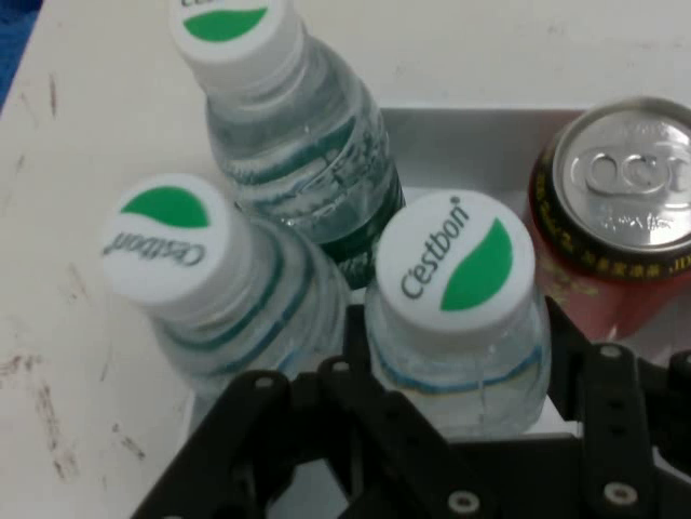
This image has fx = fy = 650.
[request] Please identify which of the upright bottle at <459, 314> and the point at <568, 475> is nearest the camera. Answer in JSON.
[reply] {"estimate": "point at <568, 475>"}
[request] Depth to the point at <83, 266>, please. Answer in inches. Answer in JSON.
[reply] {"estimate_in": 14.6}
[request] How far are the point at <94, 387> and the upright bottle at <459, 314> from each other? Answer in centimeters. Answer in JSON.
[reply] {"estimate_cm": 26.5}
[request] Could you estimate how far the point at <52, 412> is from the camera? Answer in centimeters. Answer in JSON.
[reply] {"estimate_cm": 34.3}
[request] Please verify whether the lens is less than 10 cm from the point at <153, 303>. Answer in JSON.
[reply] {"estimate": false}
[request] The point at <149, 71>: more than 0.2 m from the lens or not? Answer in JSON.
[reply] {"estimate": true}
